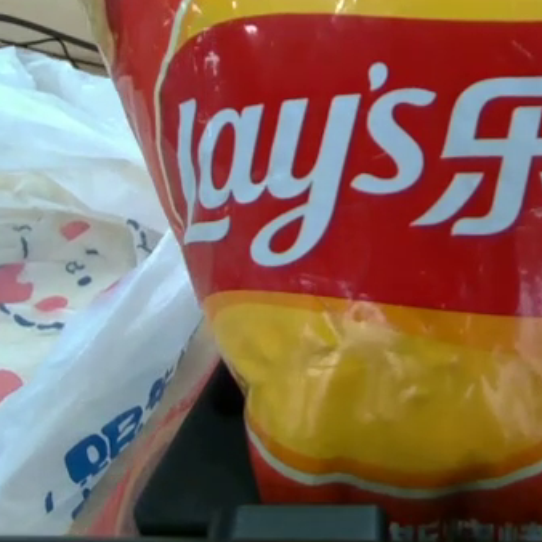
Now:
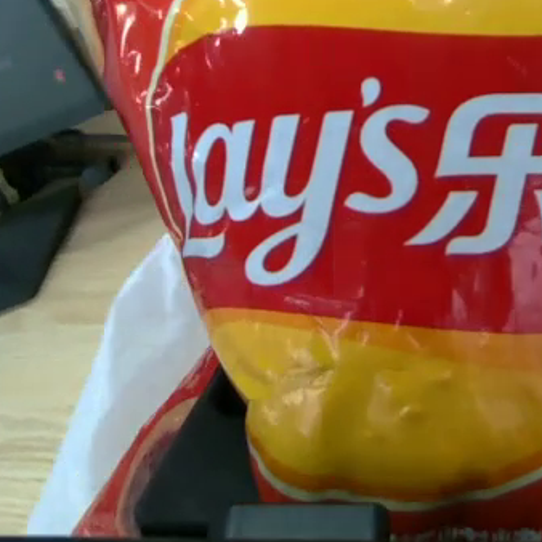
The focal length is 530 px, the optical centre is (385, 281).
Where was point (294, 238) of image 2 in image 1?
moved
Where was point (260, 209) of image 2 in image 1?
moved
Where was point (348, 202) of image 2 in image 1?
moved
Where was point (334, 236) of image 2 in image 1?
moved
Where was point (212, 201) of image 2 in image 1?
moved
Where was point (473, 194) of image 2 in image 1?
moved
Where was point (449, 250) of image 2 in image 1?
moved
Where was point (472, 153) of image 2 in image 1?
moved
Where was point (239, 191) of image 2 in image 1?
moved
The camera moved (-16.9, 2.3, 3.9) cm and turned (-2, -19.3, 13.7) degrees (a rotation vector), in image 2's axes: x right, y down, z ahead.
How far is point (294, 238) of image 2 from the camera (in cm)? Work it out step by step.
In image 1: it moved, so can't triangulate
Depth by eye ≈ 6.1 cm
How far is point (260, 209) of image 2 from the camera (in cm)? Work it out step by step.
In image 1: it moved, so can't triangulate
Depth by eye ≈ 6.2 cm
